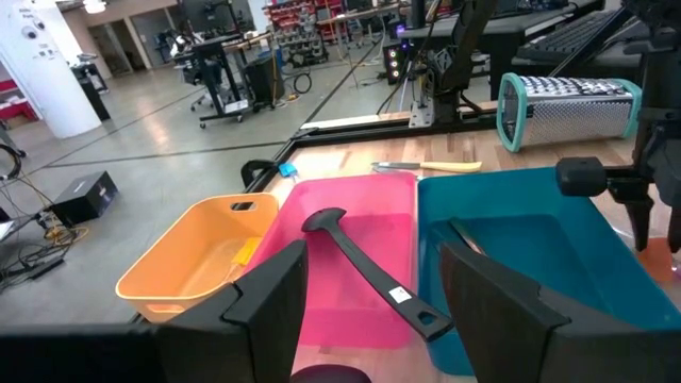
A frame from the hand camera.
Operator: Camera distance of the spot at (180, 97) in feet? Roughly is fine.
Robot: Roughly 17 ft from the viewpoint.
Operator: How far into the scene is the spot at (55, 182), counting from the camera in feet? Roughly is fine.
Robot: That's 11 ft.
Operator: Please tell me the depth of the spot at (225, 173) as seen from the camera. Give it in feet. Roughly is fine.
Robot: Somewhere near 9 ft.
Operator: Quick one: depth of the spot at (38, 23) in feet? Roughly is fine.
Robot: Maybe 13 ft.
Operator: what is distance of the spot at (82, 270) to the camera
Give it in feet. Roughly is fine.
Robot: The depth is 7 ft.
